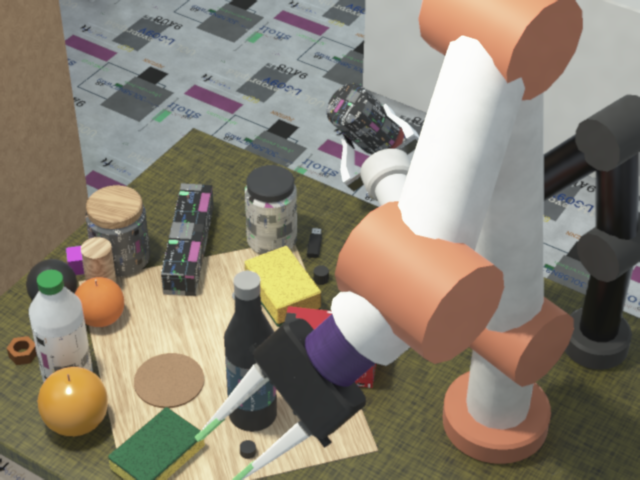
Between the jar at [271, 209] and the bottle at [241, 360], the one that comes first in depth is the bottle.
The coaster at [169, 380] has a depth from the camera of 169 centimetres.
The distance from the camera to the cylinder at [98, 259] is 175 centimetres.
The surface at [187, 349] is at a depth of 174 centimetres.
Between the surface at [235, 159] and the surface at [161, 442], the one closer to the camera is the surface at [161, 442].
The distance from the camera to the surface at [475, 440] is 159 centimetres.
